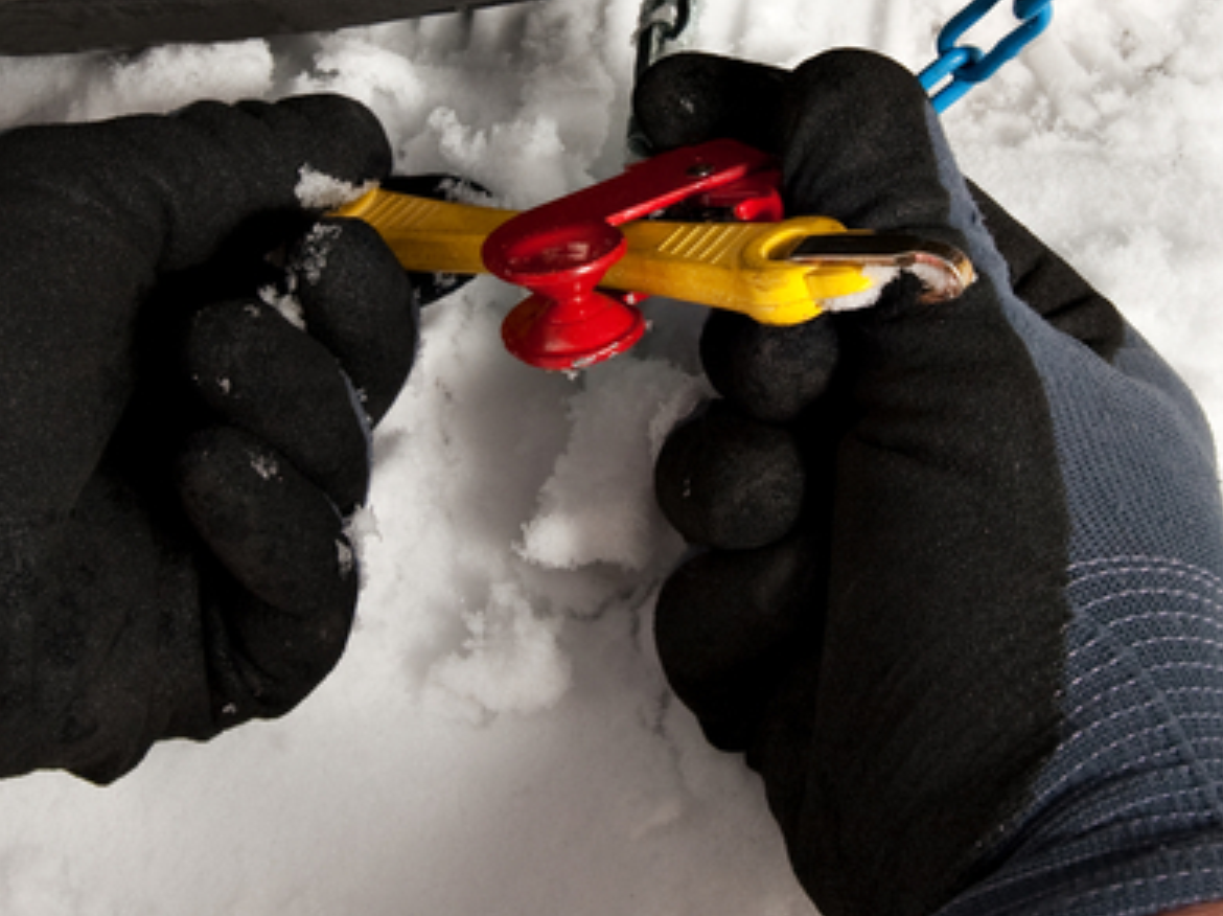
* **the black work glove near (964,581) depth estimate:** 43.9 centimetres.
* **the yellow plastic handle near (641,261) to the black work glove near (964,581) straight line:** 9.1 centimetres.
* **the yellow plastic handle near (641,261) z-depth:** 42.5 centimetres.
